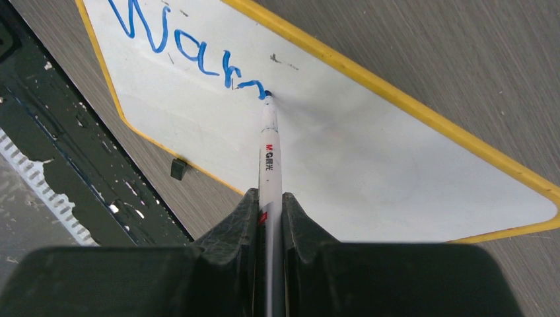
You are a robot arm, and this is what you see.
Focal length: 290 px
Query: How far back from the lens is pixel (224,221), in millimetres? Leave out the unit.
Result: 100
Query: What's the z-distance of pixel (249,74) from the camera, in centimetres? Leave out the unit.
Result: 16.6
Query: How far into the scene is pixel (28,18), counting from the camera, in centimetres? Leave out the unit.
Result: 31.0
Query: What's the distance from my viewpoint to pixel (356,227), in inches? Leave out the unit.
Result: 10.0
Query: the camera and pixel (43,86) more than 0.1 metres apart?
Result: yep
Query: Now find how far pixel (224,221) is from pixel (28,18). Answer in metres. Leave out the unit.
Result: 0.374
